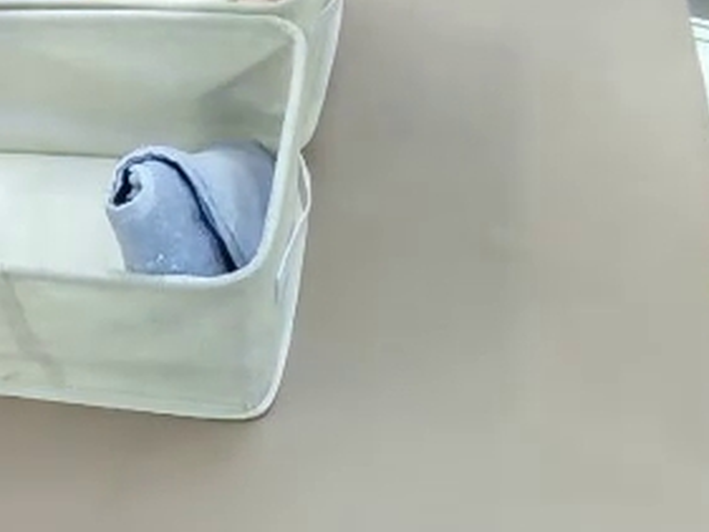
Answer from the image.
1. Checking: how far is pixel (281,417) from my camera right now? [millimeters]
Roughly 565 millimeters
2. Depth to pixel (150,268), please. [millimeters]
Roughly 505 millimeters
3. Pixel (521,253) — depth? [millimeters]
Roughly 651 millimeters
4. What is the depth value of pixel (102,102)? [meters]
Roughly 0.645 meters
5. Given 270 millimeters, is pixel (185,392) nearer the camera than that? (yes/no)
No
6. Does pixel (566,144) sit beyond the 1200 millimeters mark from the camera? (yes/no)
No
